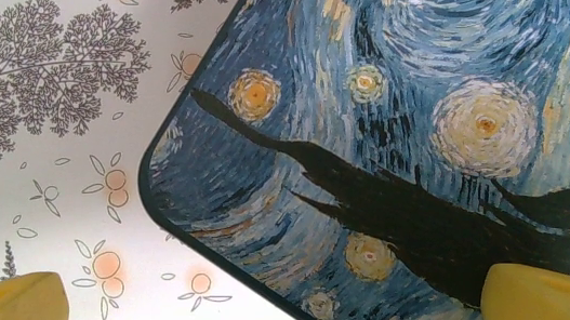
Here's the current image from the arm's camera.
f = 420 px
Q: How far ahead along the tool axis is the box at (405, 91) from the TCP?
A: It's 2.5 cm.
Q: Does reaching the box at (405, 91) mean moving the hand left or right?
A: That's right.
